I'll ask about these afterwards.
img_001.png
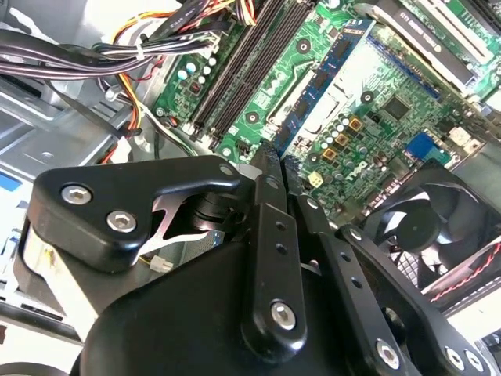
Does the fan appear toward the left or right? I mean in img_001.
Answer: right
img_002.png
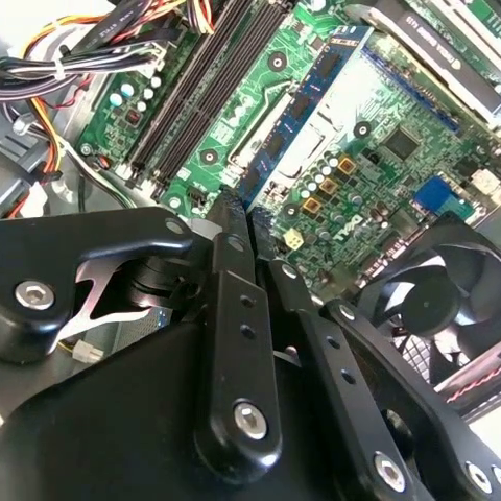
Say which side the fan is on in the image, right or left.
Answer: right
